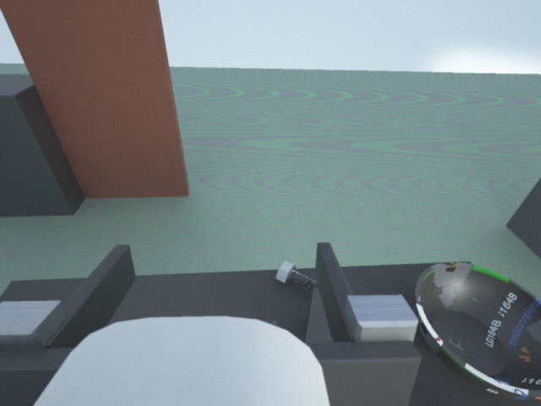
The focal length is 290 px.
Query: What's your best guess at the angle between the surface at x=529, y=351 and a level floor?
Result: Around 49 deg
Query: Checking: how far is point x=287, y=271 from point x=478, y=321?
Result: Around 226 millimeters
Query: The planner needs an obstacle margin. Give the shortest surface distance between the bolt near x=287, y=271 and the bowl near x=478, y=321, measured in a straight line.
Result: Around 97 millimeters
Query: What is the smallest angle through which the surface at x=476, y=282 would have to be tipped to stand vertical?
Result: Around 26 deg
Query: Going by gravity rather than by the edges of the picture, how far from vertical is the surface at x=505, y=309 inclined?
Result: Around 36 deg
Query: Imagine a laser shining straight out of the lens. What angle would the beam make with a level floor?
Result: Around 38 deg
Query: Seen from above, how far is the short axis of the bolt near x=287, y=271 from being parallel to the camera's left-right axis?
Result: Around 59 deg
